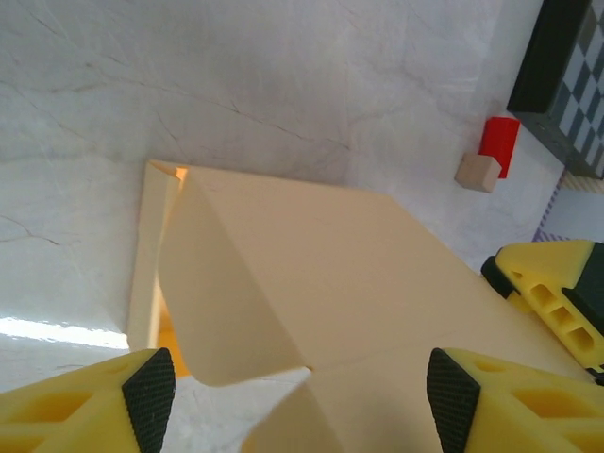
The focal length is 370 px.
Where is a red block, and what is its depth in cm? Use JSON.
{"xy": [498, 144], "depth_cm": 38.9}
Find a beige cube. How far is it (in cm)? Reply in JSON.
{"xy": [478, 173], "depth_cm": 37.2}
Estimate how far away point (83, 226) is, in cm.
17.7
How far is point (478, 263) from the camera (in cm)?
48.6
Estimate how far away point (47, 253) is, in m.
0.17
